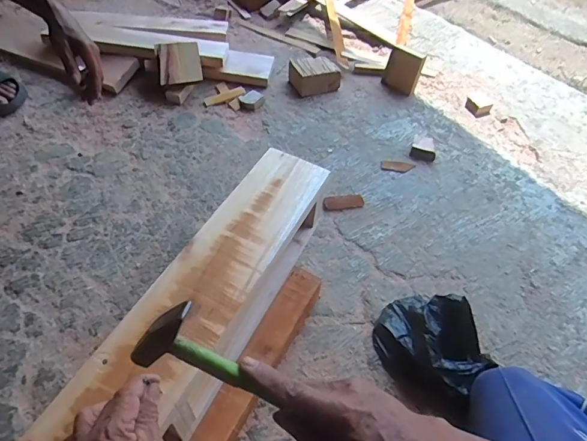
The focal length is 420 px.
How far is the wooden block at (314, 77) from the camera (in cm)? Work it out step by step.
Opposite edges: (288, 77), (341, 77)
Actual size ~ 14.9 cm
Apparent size = 341 - 288 = 53 px
Depth = focal length * actual size / apparent size = 420 * 14.9 / 53 = 118.1 cm
